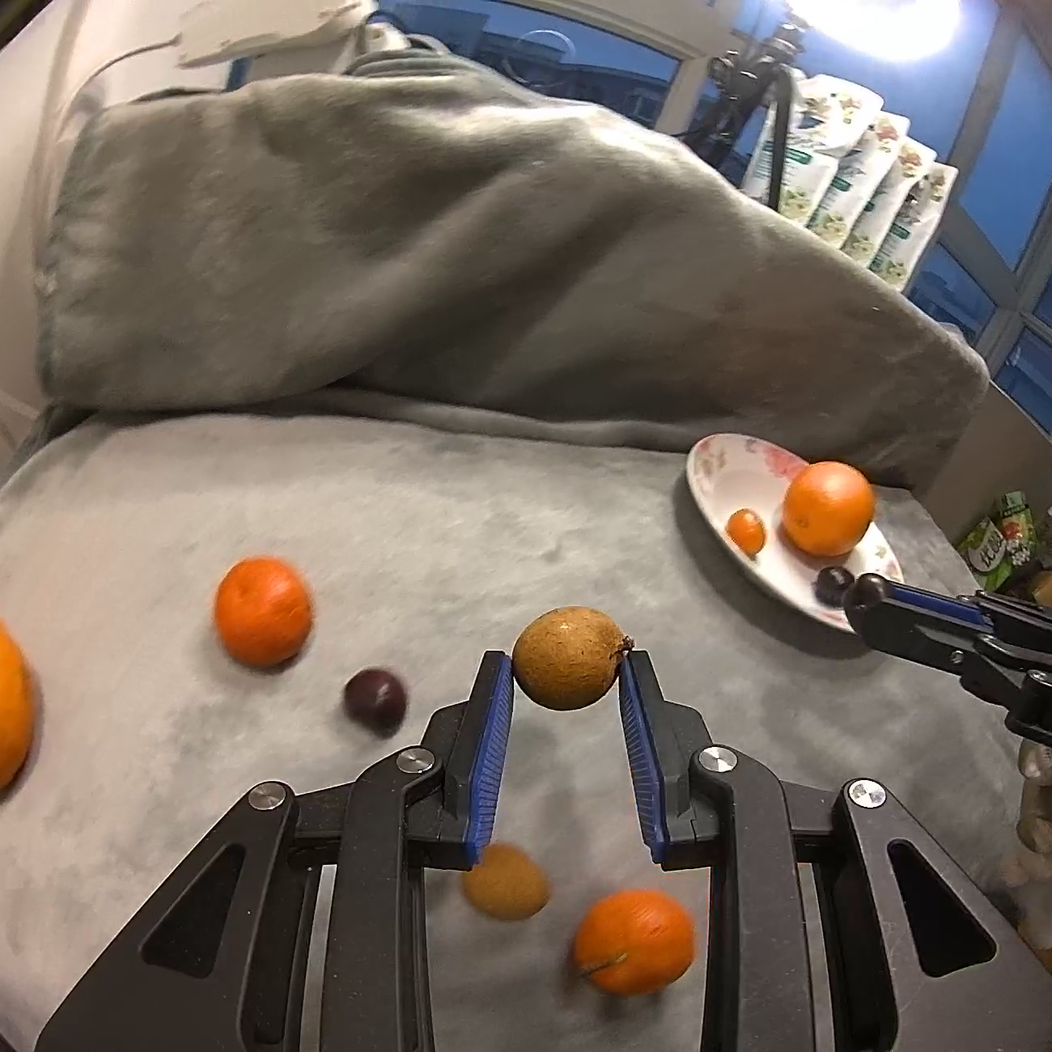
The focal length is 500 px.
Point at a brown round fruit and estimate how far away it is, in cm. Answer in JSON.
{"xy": [569, 658], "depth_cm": 11.5}
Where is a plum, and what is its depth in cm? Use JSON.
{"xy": [375, 698], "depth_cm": 15.4}
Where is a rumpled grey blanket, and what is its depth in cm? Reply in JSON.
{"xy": [415, 268], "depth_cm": 21.5}
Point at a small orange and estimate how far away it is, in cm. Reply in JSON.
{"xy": [635, 941], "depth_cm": 10.6}
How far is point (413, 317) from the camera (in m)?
0.237
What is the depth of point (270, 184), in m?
0.168
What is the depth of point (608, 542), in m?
0.267
